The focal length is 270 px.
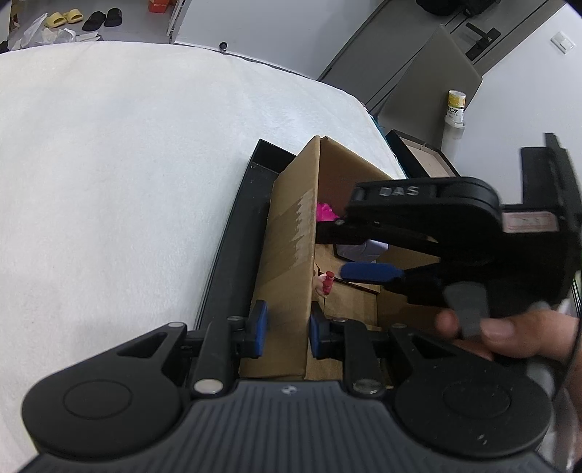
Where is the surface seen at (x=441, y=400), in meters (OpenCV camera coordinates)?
(0.036, 0.037, 0.049)

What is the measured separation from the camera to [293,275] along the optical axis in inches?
6.01

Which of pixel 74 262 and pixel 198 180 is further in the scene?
pixel 198 180

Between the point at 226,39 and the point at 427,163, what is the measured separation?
111.9cm

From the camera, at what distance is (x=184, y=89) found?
30.4cm

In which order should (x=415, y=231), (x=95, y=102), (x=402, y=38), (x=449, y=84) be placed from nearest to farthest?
1. (x=415, y=231)
2. (x=95, y=102)
3. (x=449, y=84)
4. (x=402, y=38)

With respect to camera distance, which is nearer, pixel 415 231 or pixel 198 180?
pixel 415 231

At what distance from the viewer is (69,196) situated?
17.6cm

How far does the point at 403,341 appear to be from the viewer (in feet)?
0.254

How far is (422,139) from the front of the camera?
772 millimetres

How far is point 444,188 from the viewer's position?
0.110 meters

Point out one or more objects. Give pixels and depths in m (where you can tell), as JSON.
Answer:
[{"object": "lilac block", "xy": [358, 250]}, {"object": "cardboard box", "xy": [291, 233], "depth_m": 0.178}, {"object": "black tray", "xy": [239, 233], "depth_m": 0.243}, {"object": "pink toy", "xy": [325, 213], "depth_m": 0.255}, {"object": "white cloth", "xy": [120, 163], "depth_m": 0.215}, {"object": "small doll", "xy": [325, 284], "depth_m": 0.223}]

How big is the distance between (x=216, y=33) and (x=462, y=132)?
3.867 feet

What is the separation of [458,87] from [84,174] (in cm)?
99.6

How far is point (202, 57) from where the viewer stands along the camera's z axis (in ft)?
1.175

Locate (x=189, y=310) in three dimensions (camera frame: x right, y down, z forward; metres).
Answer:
(-0.075, 0.051, 0.194)

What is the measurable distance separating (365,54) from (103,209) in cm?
143.8

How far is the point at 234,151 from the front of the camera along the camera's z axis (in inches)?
11.66
